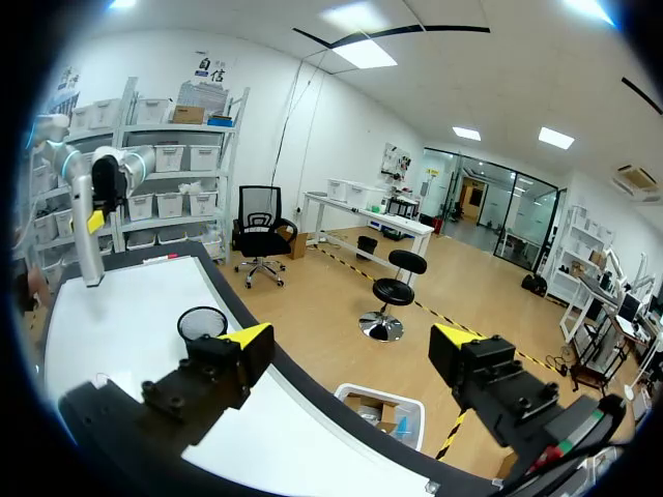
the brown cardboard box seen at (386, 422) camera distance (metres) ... 0.66
